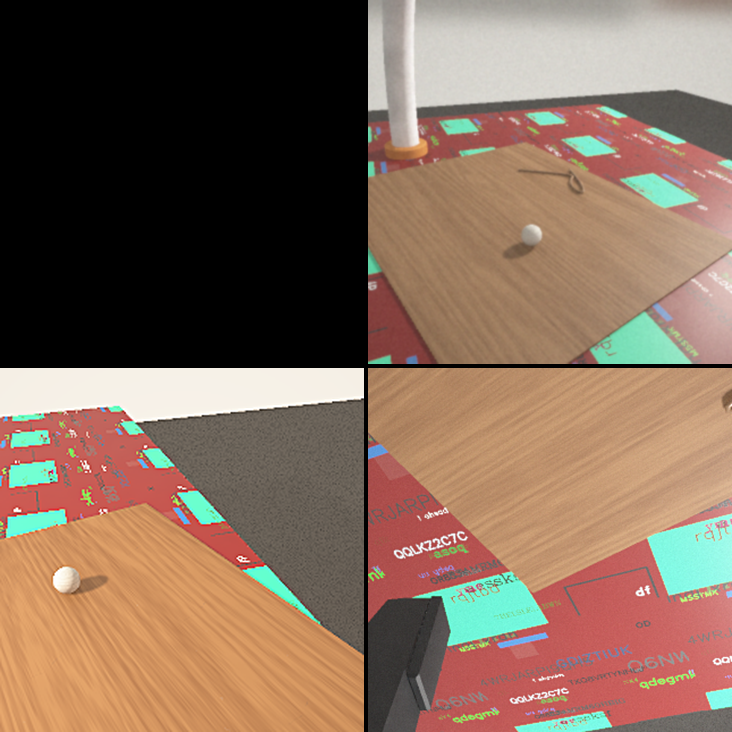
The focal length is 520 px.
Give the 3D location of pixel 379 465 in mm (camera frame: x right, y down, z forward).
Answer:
(-148, -74, 470)

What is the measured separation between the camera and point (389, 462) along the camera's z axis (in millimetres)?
467

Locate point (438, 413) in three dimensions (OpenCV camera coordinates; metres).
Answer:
(-0.089, -0.110, 0.430)

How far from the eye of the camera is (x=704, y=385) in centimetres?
39.2

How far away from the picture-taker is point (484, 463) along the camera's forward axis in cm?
45.6

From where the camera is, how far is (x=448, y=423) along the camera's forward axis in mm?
434

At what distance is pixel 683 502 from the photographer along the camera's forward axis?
18.18 inches

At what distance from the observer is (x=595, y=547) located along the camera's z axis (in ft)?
1.657

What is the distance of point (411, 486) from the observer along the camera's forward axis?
48.2 cm

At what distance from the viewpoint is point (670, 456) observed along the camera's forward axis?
1.424 feet

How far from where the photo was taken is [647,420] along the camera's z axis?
1.362 ft
